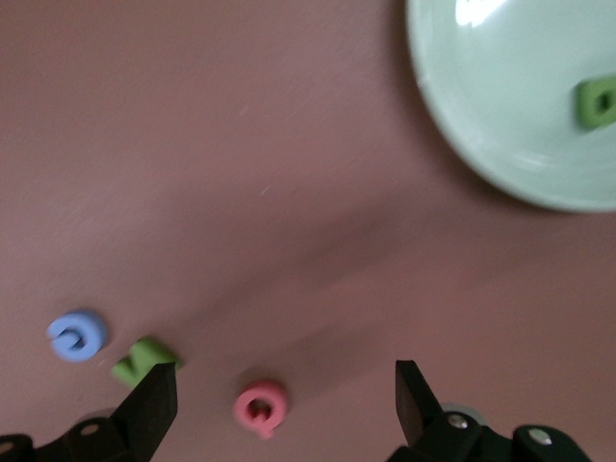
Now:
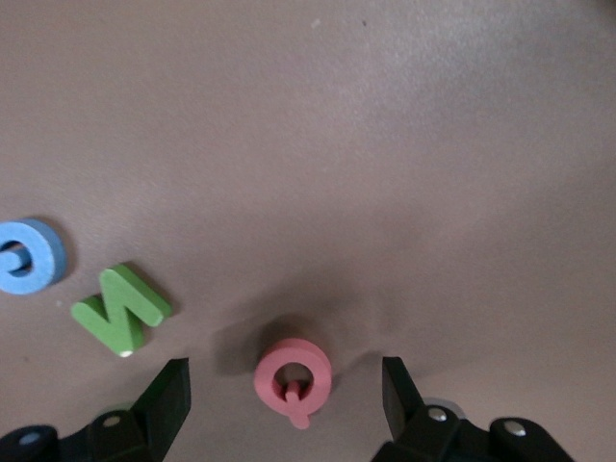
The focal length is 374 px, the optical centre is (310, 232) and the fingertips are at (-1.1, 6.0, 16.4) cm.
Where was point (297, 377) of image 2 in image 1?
[265, 405]
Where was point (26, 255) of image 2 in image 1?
[78, 335]
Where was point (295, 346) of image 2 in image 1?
[264, 385]
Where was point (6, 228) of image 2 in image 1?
[65, 319]
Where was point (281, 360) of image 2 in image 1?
[252, 395]
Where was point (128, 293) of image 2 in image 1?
[150, 354]
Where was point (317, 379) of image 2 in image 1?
[277, 406]
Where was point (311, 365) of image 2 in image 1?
[273, 397]
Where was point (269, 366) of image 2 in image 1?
[244, 399]
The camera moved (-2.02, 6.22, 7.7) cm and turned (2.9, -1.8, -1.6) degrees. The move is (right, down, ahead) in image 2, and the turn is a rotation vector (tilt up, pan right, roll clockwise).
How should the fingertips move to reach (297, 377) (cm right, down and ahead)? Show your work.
Match in image 1: (265, 405)
Lens distortion: small
Corrected for the turn = (265, 405) rotated by (-2.9, 1.8, 1.6) degrees = (271, 427)
Shift in y = 427 - 377 = 50 px
Pixels from centre = 427 - 232 = 195 px
Depth = (focal length * move down - pixels from centre * move ahead) / shift = (374 * 6.22 - 195 * 7.7) / 50 = (2326.28 - 1501.5) / 50 = 824.78 / 50 = 16.5 cm
Right of the camera = (x - centre x) * depth / focal length = (297 - 310) * 16.5 / 374 = -0.6 cm
Down from the camera = (y - centre y) * depth / focal length = (377 - 232) * 16.5 / 374 = 6.4 cm
Offset = (right, down, depth) - fingertips = (-0.6, 6.4, 16.5) - (-1.1, 6.0, 16.4) = (0.5, 0.4, 0.1) cm
If I closed now, would that point be between the fingertips? yes
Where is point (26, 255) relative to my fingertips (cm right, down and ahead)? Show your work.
Match in image 1: (78, 335)
Lens distortion: small
Corrected for the turn = (78, 335) rotated by (-2.9, 1.8, 1.6) degrees = (88, 347)
Shift in y = 347 - 255 = 92 px
Pixels from centre = 347 - 232 = 115 px
Depth = (focal length * move down - pixels from centre * move ahead) / shift = (374 * 6.22 - 115 * 7.7) / 92 = (2326.28 - 885.5) / 92 = 1440.78 / 92 = 15.7 cm
Right of the camera ~ -12.1 cm
Down from the camera ~ 1.0 cm
Offset = (right, down, depth) - fingertips = (-12.1, 1.0, 15.7) - (-1.1, 6.0, 16.4) = (-11.0, -5.0, -0.7) cm
If I closed now, would that point be between the fingertips? no
